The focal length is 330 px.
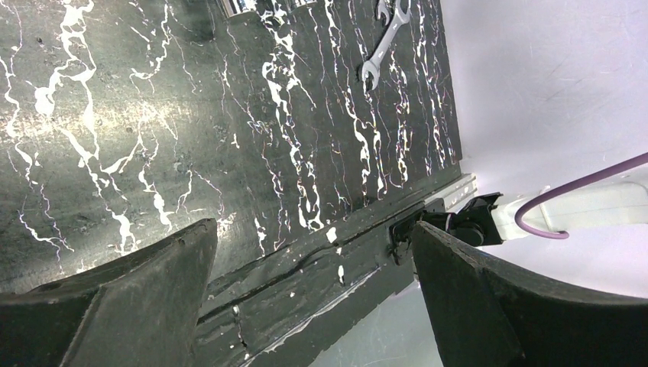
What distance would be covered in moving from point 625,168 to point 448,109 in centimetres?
38.1

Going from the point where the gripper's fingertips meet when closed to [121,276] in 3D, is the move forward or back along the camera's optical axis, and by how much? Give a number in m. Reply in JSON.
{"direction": "back", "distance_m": 0.067}

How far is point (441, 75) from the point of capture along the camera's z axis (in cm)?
71.8

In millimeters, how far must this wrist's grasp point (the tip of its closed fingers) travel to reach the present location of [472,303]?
75

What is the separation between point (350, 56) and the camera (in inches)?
19.63

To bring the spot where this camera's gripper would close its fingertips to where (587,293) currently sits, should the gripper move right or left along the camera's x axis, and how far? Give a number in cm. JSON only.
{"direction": "right", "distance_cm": 5.8}

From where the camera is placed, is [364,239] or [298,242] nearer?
[298,242]

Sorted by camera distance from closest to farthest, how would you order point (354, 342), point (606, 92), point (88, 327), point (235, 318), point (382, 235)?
1. point (88, 327)
2. point (235, 318)
3. point (354, 342)
4. point (382, 235)
5. point (606, 92)

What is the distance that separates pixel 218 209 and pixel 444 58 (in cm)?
63.3

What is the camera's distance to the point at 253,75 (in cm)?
37.3

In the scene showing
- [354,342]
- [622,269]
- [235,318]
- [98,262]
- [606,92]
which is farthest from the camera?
[622,269]

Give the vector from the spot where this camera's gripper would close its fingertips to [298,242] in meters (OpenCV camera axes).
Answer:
(-0.022, 0.053, 0.267)

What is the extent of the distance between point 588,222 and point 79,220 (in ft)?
1.817

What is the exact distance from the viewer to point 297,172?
41.4 cm

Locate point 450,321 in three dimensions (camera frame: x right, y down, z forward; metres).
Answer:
(0.043, 0.044, 0.106)

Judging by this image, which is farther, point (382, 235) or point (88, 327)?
point (382, 235)

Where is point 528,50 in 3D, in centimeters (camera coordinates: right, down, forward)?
(42.9, -27.9, 66.6)

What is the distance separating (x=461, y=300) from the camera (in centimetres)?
9.9

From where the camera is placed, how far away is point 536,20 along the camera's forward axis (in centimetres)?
64.7

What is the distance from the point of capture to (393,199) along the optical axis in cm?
57.3

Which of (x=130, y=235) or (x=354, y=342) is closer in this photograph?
(x=130, y=235)

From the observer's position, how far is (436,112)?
2.283 ft

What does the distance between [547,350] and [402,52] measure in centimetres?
62.0

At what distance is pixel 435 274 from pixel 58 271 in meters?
0.269

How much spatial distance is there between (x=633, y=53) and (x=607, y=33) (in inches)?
2.15

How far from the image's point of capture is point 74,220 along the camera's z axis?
0.825 ft

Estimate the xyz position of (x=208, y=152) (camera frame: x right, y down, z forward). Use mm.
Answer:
(-110, -34, 332)
